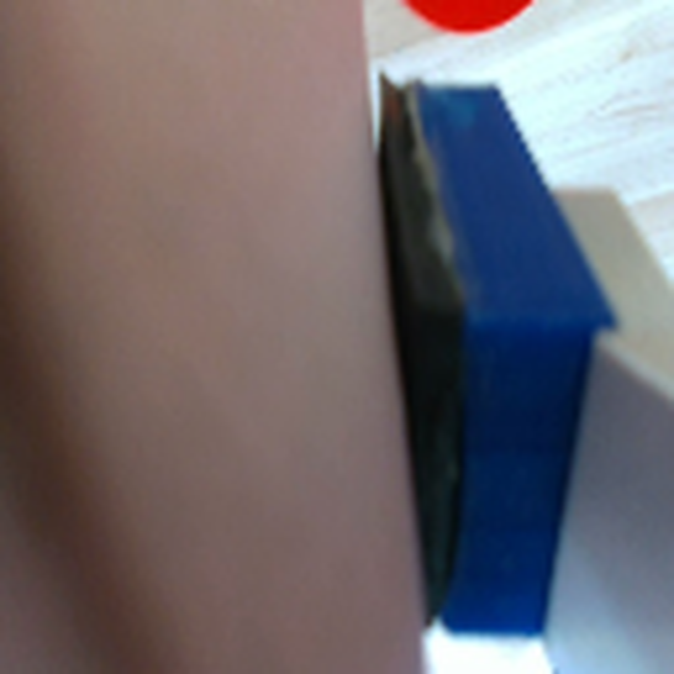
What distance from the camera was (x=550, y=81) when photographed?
389 mm

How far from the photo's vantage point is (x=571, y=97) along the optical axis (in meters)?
0.39

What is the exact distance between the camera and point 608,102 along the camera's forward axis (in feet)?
1.30

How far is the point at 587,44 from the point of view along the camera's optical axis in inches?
15.08

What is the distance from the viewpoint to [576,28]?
1.244ft

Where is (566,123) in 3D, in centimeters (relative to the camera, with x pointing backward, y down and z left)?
(-39.9, -9.6, -13.9)

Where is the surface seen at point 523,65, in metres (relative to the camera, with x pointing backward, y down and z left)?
(-0.384, -0.118, -0.109)

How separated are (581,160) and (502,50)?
0.246ft

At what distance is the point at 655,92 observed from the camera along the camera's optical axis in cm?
39.5

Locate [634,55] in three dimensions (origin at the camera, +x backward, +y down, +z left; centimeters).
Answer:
(-38.7, -12.4, -17.5)

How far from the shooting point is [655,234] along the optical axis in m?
0.43

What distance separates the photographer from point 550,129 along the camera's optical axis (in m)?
0.40

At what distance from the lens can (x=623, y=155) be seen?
408 millimetres
